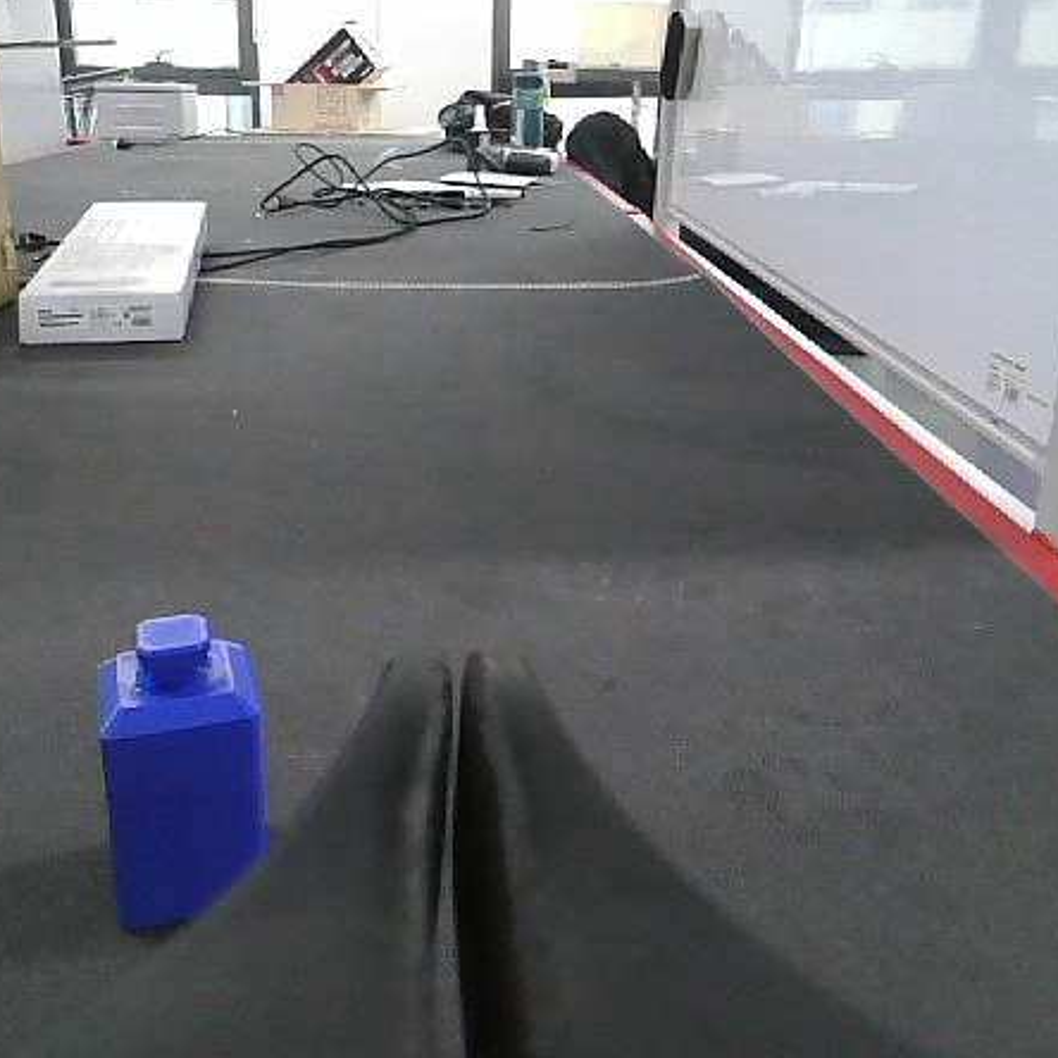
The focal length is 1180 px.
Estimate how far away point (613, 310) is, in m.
1.175
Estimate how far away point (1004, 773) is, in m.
0.438
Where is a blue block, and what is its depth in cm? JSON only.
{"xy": [182, 723], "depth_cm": 34.3}
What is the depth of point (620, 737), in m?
0.458
